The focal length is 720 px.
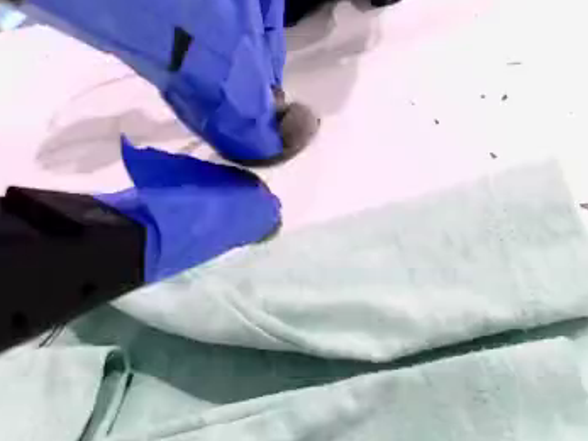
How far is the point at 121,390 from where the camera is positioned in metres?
0.18

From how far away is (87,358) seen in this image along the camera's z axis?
186 millimetres

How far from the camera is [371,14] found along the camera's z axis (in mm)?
262

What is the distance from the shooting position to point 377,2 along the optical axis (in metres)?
0.27
